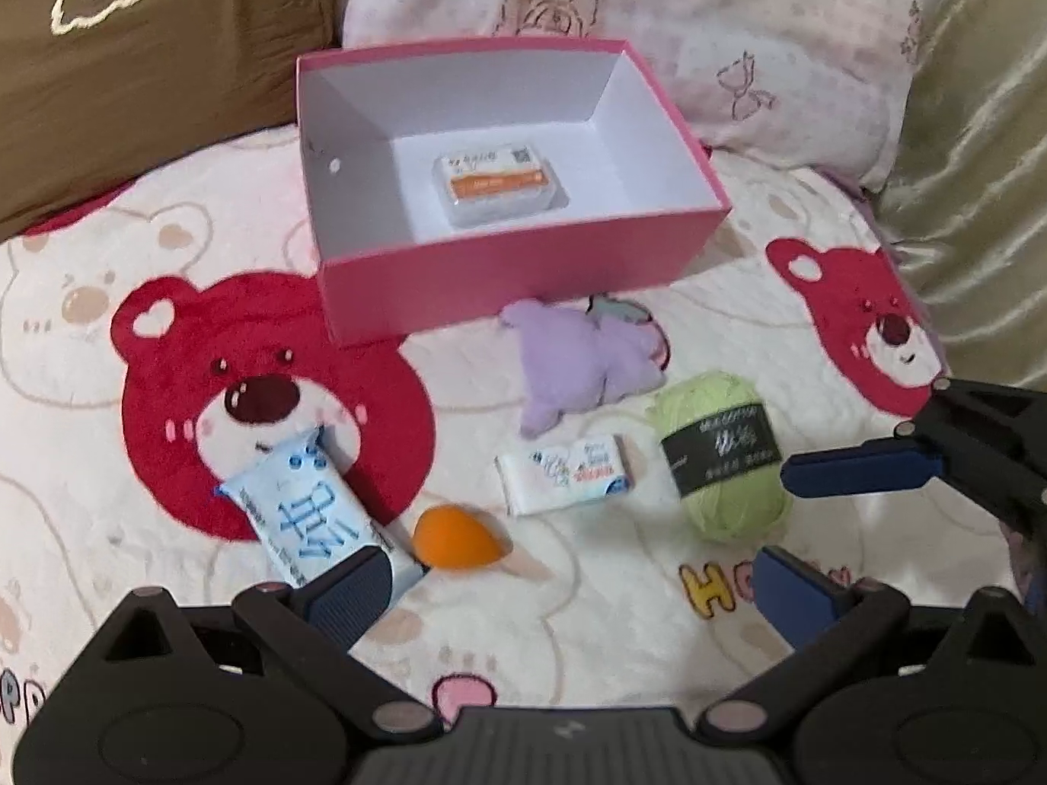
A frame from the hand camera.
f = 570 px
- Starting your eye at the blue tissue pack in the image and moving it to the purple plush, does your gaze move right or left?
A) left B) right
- B)
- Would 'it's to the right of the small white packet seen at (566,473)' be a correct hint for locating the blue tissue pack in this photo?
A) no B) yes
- A)
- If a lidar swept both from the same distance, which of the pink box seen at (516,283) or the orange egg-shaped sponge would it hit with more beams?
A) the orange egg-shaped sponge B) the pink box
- B)
